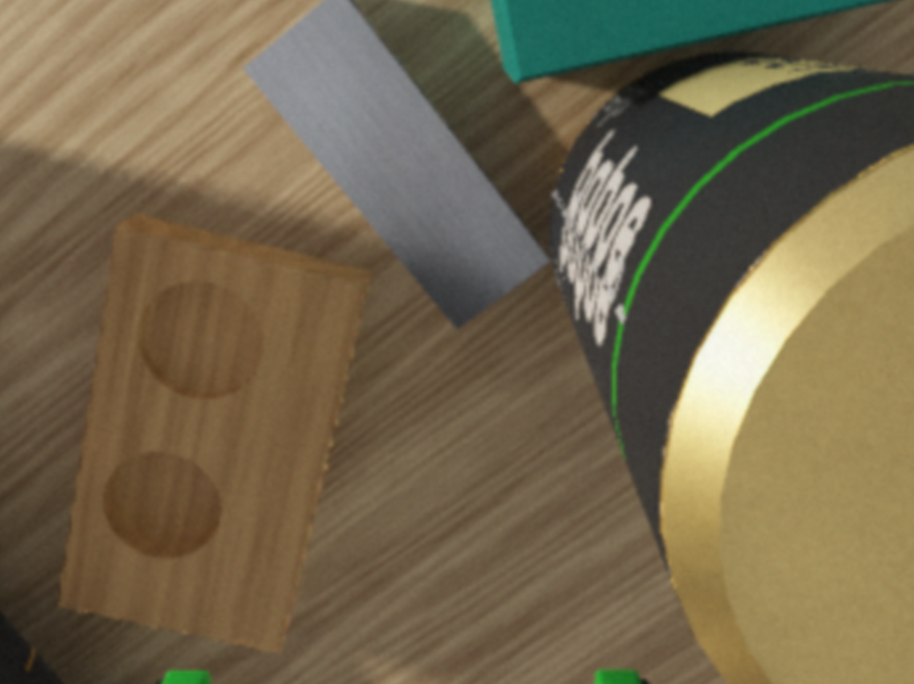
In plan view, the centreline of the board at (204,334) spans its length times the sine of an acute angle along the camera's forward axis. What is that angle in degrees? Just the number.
76
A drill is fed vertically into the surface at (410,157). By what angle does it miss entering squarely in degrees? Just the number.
0
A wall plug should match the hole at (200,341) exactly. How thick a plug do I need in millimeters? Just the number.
24
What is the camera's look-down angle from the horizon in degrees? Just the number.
72
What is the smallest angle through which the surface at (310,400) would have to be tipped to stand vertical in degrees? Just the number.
90
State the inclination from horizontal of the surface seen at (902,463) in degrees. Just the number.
0
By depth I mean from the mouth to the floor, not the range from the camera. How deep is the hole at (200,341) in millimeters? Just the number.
4
